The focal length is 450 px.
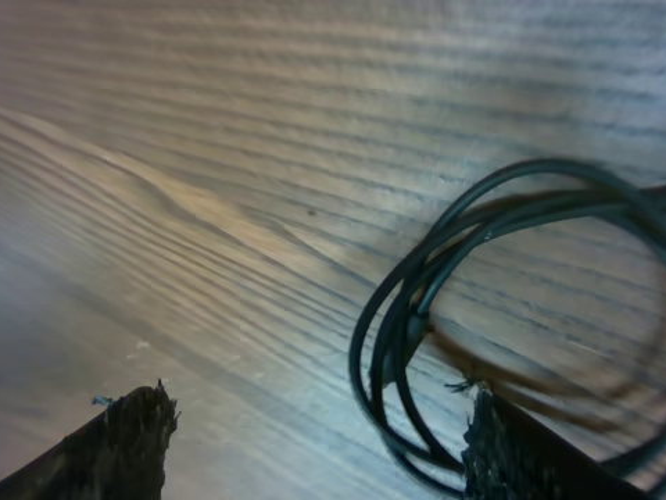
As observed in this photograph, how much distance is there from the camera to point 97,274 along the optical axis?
0.714 ft

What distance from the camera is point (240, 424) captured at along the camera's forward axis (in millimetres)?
201

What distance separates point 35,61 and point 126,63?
58 millimetres

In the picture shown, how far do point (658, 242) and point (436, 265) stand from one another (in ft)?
0.203

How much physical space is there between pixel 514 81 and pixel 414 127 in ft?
0.104

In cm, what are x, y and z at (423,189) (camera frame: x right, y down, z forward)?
(3.0, -2.0, 14.8)

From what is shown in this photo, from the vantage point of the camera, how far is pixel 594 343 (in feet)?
0.454

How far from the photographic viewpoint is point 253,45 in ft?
0.528

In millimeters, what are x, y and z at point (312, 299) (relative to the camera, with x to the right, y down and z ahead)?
(-8, 19, 173)

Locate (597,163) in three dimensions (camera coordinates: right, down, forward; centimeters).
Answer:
(7.5, -2.5, 12.8)

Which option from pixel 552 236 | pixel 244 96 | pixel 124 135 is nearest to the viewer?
pixel 552 236

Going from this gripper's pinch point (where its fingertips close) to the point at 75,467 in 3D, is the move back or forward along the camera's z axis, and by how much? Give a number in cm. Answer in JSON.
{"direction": "back", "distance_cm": 3.5}

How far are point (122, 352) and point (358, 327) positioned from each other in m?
0.129

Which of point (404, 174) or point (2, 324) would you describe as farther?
point (2, 324)

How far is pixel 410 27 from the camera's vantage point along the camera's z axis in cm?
14.0

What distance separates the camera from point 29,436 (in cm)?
27.3

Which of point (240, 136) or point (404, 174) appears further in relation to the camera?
point (240, 136)

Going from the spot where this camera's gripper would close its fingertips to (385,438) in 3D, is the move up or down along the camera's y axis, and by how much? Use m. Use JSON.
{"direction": "down", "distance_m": 0.036}

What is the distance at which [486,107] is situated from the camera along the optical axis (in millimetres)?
136

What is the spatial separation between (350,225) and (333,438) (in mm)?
88

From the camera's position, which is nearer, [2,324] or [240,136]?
[240,136]

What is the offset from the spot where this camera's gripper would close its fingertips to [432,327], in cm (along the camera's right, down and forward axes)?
(3.6, -0.8, 6.2)

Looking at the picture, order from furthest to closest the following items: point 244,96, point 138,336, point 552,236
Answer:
point 138,336 > point 244,96 > point 552,236

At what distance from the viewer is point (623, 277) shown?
0.131 meters

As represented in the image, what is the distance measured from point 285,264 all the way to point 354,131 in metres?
0.057

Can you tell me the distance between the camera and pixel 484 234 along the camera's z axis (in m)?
0.142

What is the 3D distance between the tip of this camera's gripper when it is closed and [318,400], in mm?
91
